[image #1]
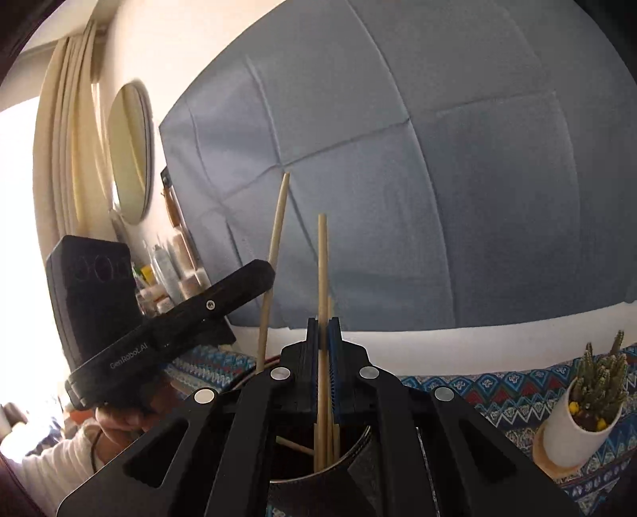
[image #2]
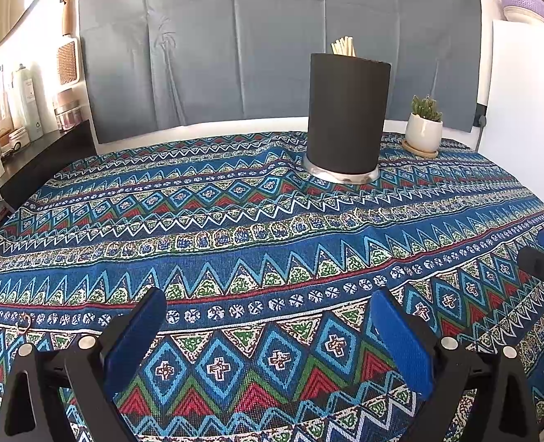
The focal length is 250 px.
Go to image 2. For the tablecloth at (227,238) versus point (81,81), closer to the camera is the tablecloth at (227,238).
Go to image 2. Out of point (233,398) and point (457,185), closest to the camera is point (233,398).
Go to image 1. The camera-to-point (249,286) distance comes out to 5.2 in.
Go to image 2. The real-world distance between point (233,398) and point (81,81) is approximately 26.9 in.
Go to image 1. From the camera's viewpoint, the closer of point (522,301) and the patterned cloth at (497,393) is the patterned cloth at (497,393).
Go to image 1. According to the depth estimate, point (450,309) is 12.5 in from the camera.
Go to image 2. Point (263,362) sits 5.4 in from the camera.
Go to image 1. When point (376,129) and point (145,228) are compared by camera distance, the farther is point (145,228).
